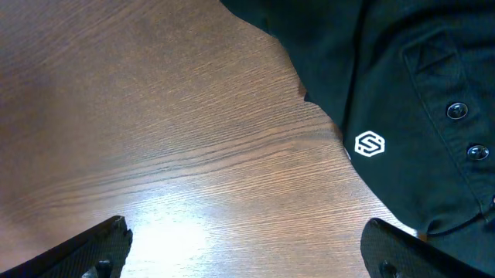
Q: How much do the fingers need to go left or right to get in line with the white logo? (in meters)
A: 0.098 m right
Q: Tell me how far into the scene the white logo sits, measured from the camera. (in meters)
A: ~0.198 m
